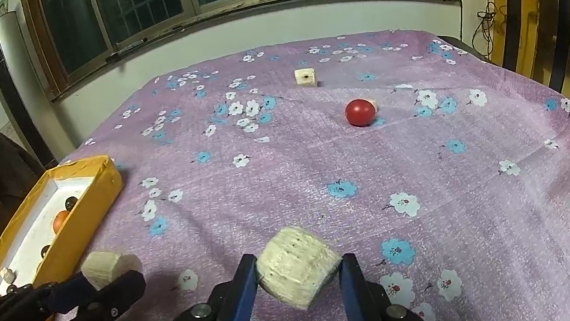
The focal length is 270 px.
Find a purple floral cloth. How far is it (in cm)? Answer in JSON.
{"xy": [482, 197], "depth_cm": 16.7}
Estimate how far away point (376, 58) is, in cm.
38.4
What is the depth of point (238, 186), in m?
0.23
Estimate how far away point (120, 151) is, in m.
0.34
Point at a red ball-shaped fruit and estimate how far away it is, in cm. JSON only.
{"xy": [360, 112], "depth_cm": 24.8}
